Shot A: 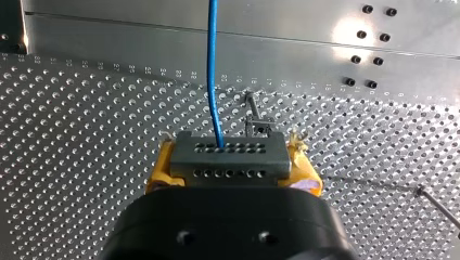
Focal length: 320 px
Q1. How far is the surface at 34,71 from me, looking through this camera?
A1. approx. 422 mm

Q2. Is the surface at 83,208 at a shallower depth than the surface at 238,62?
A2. no

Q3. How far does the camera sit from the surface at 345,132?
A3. approx. 463 mm

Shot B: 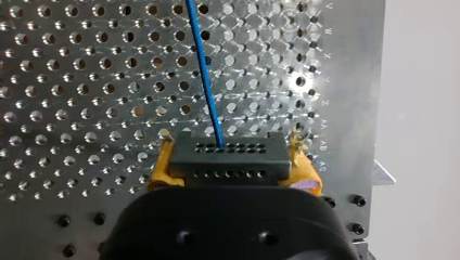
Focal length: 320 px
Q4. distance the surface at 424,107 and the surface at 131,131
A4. approx. 287 mm

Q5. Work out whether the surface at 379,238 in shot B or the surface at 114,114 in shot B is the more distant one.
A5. the surface at 379,238 in shot B

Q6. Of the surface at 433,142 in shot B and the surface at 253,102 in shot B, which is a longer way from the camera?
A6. the surface at 433,142 in shot B

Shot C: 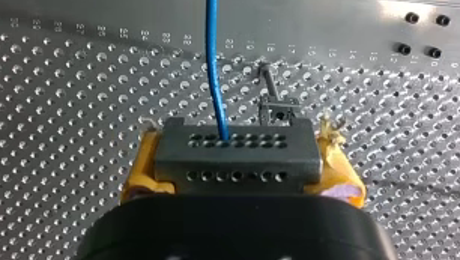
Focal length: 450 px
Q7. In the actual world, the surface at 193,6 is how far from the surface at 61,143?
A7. approx. 197 mm

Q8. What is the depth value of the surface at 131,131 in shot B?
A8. approx. 278 mm

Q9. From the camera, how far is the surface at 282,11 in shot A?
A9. approx. 400 mm

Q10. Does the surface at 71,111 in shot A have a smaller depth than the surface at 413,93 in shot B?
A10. no

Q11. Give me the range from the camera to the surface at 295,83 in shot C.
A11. approx. 445 mm

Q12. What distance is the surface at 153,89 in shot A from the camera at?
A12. approx. 433 mm

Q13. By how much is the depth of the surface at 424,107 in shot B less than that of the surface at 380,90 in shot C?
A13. 117 mm

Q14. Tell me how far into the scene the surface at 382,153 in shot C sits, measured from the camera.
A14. approx. 476 mm

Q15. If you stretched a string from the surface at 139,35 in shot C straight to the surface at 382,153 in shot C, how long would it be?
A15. approx. 278 mm

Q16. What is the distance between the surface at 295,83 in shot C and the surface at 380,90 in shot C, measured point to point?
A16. approx. 86 mm

